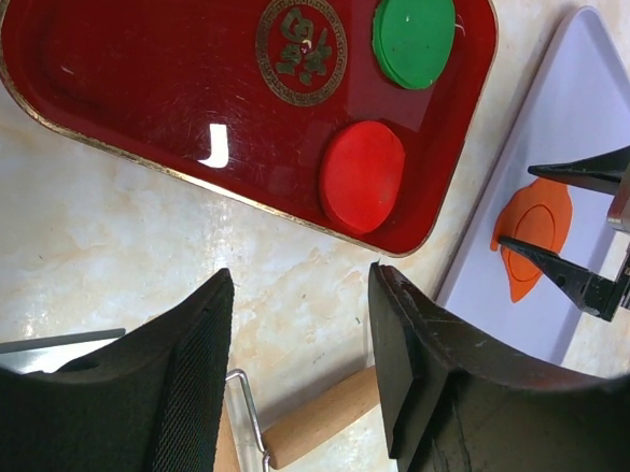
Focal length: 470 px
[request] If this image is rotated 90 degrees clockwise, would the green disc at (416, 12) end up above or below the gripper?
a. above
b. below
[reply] b
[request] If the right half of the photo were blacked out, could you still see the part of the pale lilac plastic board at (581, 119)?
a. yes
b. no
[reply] b
